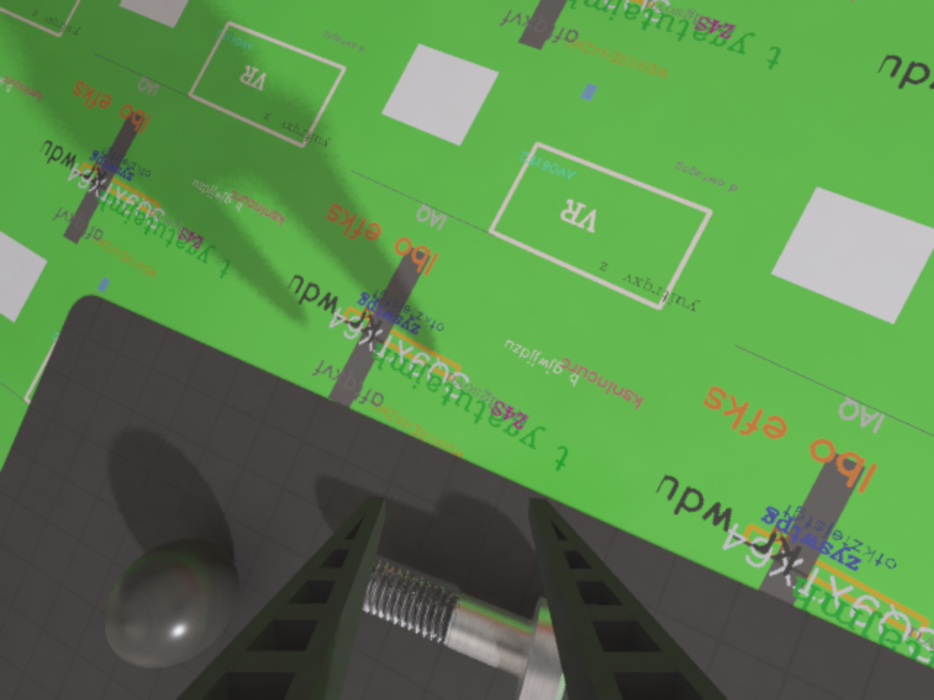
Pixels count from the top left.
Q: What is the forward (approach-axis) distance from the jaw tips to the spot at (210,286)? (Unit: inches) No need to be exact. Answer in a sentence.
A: The spot at (210,286) lies ahead of the gripper tips, along the gripper axis, by 3in.
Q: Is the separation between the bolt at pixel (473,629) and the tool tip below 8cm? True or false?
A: True.
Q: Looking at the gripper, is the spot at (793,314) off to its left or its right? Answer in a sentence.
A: To center on the spot at (793,314), the arm must translate right.
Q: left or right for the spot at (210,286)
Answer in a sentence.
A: The spot at (210,286) is positioned to the gripper's left.
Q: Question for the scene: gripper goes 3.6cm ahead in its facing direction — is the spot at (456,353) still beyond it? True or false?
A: True.
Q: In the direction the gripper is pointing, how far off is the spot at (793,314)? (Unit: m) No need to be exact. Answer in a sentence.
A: Moving straight along its axis, the tool tip reaches the level of the spot at (793,314) after 0.04m.
